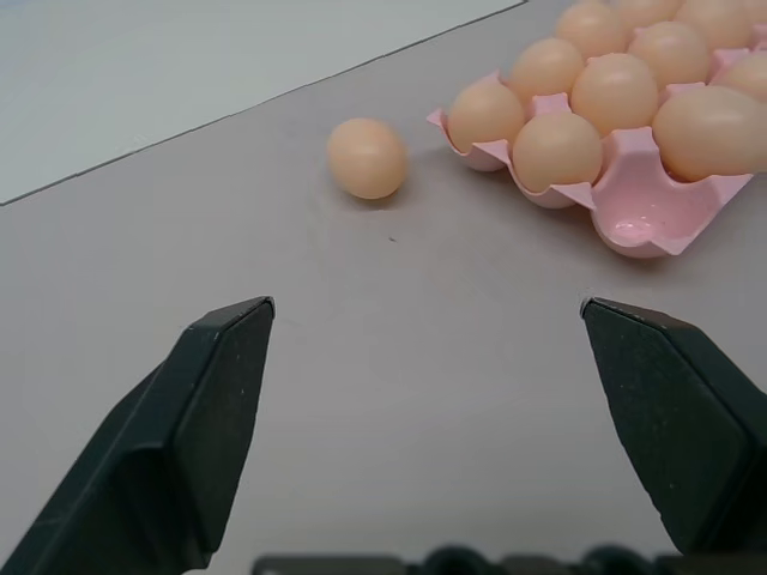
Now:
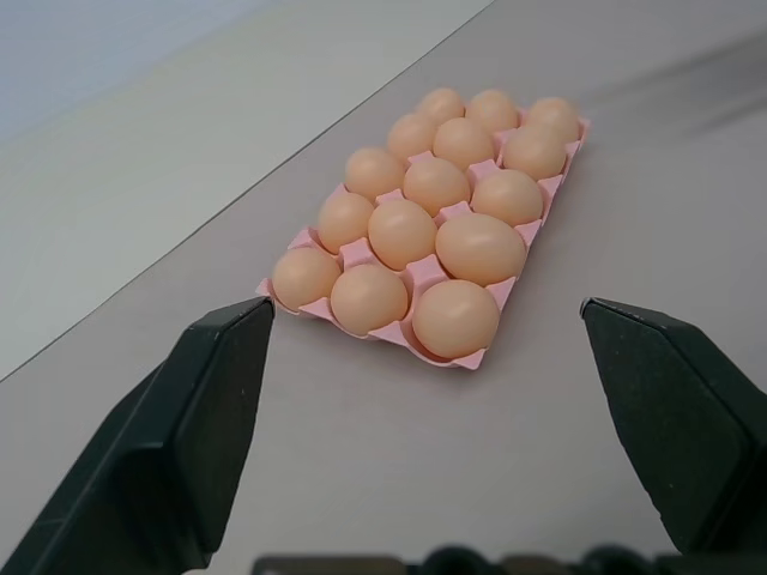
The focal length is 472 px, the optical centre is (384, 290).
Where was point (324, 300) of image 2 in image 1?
[504, 142]
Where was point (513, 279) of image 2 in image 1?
[749, 176]
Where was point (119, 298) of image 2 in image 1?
[273, 105]
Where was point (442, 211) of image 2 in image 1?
[670, 87]
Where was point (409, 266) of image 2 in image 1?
[615, 133]
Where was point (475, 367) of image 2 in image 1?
[676, 252]
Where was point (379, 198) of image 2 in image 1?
[592, 59]
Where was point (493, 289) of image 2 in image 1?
[717, 181]
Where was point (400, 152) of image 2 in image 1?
[628, 21]
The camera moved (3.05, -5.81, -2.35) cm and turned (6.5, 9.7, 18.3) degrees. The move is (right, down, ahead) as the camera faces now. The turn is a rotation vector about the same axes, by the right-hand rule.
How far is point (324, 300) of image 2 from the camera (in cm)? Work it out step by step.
Match in image 1: (504, 142)
Lens distortion: small
Corrected for the turn = (504, 142) rotated by (-6.5, -9.7, -18.3) degrees = (379, 185)
Parallax in y = 185 - 300 = -115 px
Pixels from centre = 185 - 290 = -105 px
Depth = (focal length * move down - pixels from centre * move ahead) / parallax = (472 * (-5.81) - (-105) * (-2.35)) / (-115) = (-2742.32 - 246.75) / (-115) = -2989.07 / (-115) = 26.0 cm
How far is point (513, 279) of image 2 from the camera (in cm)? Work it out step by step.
Match in image 1: (749, 176)
Lens distortion: too large to triangulate
Depth by eye ≈ 24.1 cm
